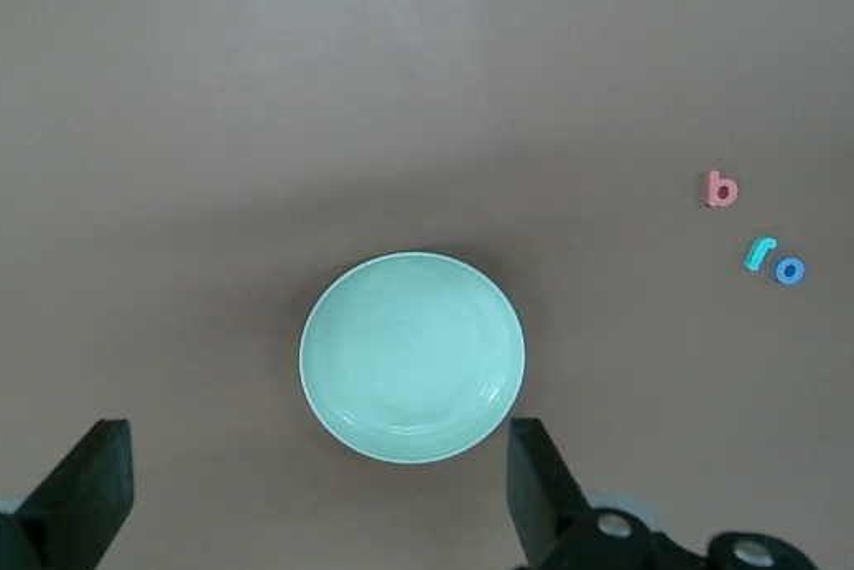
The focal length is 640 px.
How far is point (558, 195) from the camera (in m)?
0.561
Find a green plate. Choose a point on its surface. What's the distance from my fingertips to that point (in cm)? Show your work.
Where the fingertips would meet: pixel (322, 433), depth ~ 16.4 cm
Green plate: pixel (413, 348), depth ~ 57.6 cm
Forward = object depth - fingertip depth = 57.6 - 16.4 = 41.2 cm
Right of the fingertips ~ 5.7 cm
Down from the fingertips ~ 7.9 cm
Straight-line distance = sqrt(forward**2 + right**2 + down**2) = sqrt(41.2**2 + 5.7**2 + 7.9**2) = 42.3 cm
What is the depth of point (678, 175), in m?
0.559
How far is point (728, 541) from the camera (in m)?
0.100
